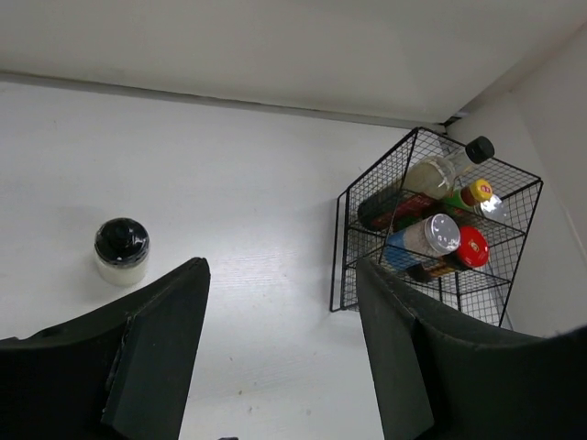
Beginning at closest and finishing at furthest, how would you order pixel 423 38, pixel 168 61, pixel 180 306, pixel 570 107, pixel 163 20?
1. pixel 180 306
2. pixel 163 20
3. pixel 168 61
4. pixel 423 38
5. pixel 570 107

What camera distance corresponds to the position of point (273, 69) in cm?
63.7

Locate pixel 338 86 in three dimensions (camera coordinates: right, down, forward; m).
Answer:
(0.085, -0.277, 0.714)

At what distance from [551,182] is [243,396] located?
29.66 inches

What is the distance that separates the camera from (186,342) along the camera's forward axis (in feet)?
0.390

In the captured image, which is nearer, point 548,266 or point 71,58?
point 71,58

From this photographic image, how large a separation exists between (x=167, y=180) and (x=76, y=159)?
131mm

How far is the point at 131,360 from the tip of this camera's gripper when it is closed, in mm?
78

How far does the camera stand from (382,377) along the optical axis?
0.106 meters

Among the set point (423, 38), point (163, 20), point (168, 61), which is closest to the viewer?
point (163, 20)

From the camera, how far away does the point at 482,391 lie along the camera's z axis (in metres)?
0.055

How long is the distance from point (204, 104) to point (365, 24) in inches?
12.17

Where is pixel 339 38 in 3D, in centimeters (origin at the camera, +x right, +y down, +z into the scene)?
(7.3, -31.4, 59.7)

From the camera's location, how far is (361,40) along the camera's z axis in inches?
24.13

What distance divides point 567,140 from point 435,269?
1.421 ft

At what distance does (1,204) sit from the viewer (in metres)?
0.471

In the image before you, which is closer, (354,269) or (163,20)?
(163,20)

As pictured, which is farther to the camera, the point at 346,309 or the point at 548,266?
the point at 548,266

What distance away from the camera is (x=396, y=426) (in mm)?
94

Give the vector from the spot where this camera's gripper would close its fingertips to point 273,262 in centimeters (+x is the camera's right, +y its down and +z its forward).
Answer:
(-3.1, 4.6, 44.7)

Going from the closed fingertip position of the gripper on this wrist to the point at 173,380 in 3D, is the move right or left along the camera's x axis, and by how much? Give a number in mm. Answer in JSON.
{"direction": "left", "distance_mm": 31}

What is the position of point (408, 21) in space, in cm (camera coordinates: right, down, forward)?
(18.7, -33.9, 59.1)

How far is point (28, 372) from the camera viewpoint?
0.165 feet

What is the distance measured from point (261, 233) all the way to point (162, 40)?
0.333m

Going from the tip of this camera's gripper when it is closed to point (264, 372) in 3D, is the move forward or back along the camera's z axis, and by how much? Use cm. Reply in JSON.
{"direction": "forward", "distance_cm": 37.6}

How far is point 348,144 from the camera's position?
29.99 inches

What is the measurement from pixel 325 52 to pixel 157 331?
628mm
